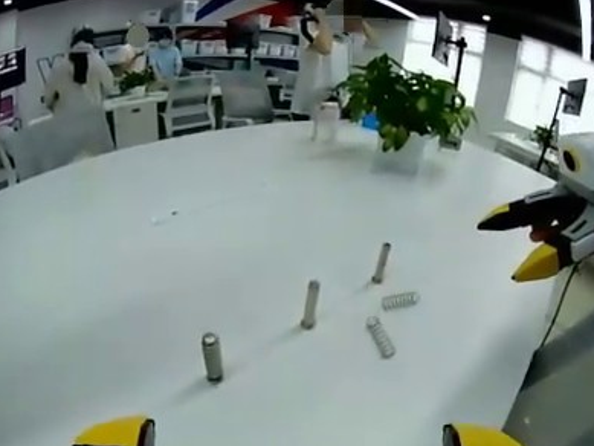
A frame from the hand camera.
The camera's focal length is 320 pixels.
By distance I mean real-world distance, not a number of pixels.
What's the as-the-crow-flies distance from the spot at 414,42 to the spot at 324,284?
Roughly 250.6 in.
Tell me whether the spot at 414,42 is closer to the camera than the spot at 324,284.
no
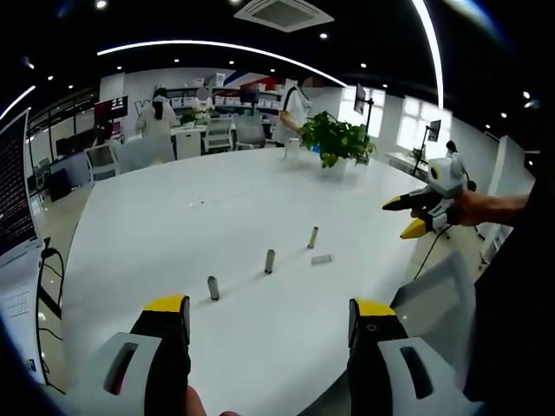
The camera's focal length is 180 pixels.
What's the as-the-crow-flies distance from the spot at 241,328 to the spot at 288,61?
Roughly 223.3 in.
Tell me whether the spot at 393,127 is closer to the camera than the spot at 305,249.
no
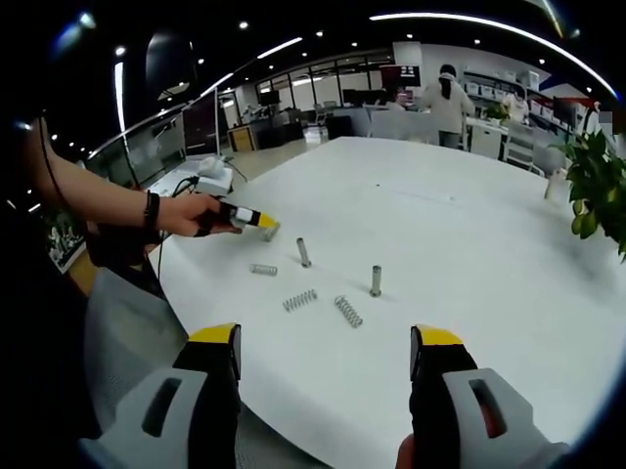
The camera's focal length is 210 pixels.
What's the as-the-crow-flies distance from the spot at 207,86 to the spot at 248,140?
Roughly 99.1 in.
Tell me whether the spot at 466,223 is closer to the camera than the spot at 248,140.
yes
